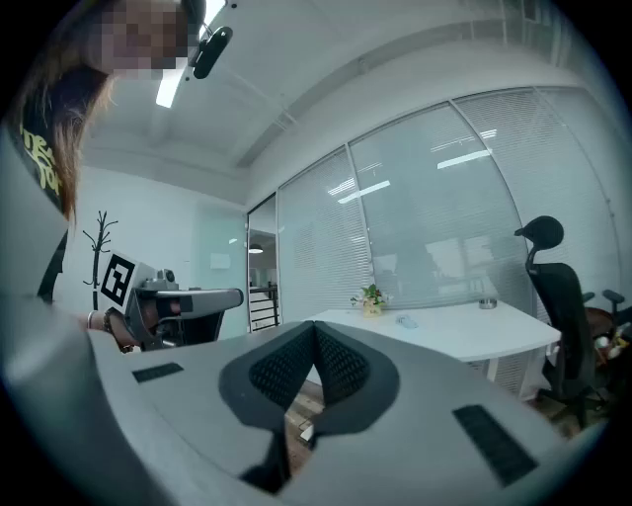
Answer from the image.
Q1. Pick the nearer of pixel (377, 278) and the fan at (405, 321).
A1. fan at (405, 321)

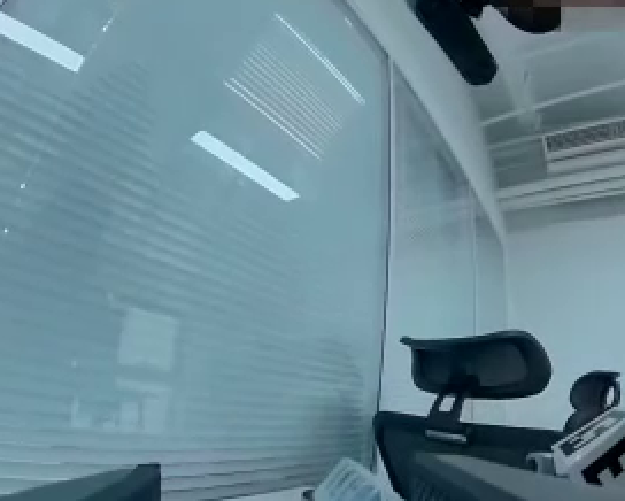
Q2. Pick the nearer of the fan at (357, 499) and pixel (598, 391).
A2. fan at (357, 499)

